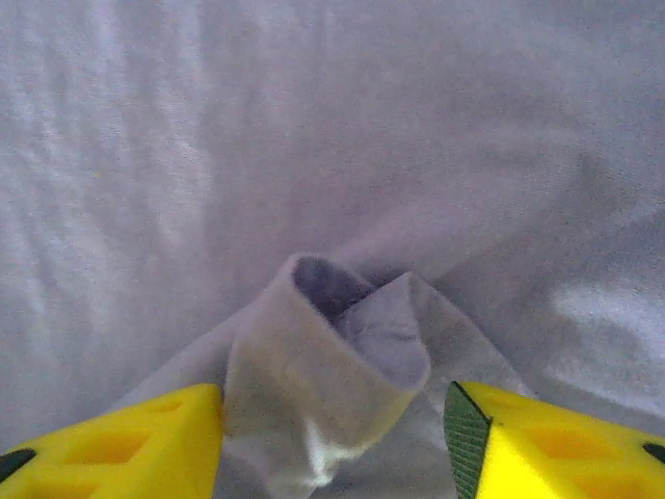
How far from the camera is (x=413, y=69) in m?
0.104

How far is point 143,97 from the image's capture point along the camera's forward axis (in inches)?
4.81

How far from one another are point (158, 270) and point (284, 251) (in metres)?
0.043

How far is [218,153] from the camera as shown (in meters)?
0.119

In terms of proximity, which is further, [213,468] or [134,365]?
[134,365]

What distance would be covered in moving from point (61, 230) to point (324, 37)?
106mm

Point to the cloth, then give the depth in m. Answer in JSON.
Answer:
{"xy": [322, 353], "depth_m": 0.085}

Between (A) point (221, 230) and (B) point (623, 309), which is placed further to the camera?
(A) point (221, 230)

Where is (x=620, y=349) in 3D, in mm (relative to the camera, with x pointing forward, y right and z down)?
(102, 74, 25)

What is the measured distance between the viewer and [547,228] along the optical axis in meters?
0.102

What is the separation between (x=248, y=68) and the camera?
113mm

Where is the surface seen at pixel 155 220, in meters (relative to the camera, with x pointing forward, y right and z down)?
(0.128, -0.054, -0.009)

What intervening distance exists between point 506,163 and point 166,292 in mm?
107

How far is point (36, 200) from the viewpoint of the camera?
13.7 cm

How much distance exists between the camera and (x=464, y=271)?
4.26 inches

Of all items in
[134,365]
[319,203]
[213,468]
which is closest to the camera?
[213,468]

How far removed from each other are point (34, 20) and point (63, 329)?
0.101 metres

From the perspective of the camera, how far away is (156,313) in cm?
13.3
